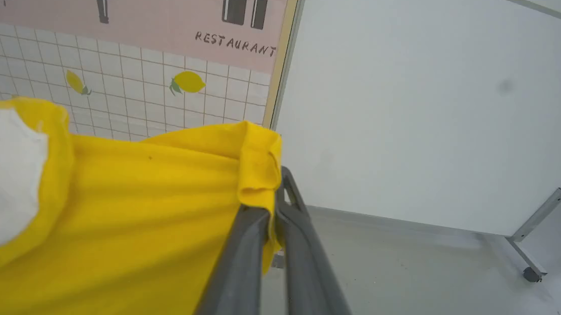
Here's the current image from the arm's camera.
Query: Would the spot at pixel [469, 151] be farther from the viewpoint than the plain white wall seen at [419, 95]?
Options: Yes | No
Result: Yes
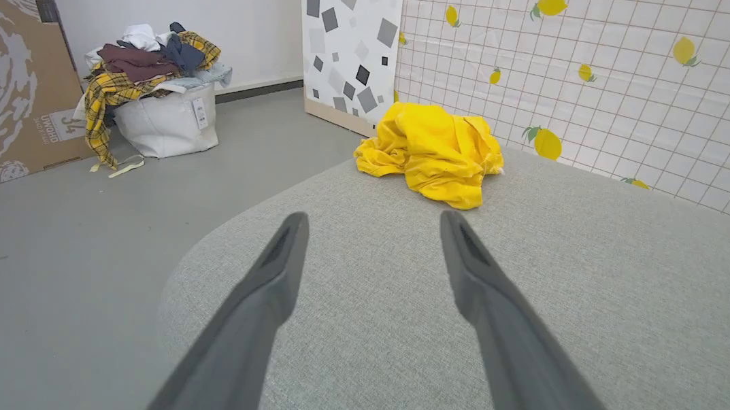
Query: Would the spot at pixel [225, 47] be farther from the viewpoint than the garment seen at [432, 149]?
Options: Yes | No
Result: Yes
